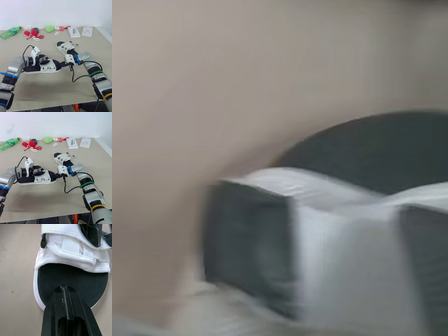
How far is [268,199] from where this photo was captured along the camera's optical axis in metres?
0.124

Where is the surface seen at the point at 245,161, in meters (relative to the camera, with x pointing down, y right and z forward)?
(-0.002, -0.010, 0.162)

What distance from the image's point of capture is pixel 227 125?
0.563 ft

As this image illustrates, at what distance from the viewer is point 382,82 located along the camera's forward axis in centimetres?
20.4

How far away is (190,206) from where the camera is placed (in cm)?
14.5

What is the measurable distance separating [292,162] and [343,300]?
57 millimetres

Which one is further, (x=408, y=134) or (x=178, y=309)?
(x=408, y=134)

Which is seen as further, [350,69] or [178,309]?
[350,69]

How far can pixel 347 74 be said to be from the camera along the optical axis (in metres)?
0.203

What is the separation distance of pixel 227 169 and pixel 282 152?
1.9 centimetres

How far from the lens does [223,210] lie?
126 millimetres

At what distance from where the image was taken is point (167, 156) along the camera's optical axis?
6.17 inches

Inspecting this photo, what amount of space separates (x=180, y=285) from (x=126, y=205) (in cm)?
3.1

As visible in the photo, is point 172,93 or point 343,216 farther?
point 172,93

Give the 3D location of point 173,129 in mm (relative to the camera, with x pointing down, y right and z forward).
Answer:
(-12, -32, 165)

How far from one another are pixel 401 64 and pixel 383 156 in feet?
0.221

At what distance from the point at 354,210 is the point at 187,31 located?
0.108m

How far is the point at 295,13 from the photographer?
0.224 m

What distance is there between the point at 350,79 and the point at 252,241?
0.101 metres

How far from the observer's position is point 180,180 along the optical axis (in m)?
0.152

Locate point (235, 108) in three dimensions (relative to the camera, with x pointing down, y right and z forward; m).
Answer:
(-0.019, -0.014, 0.177)
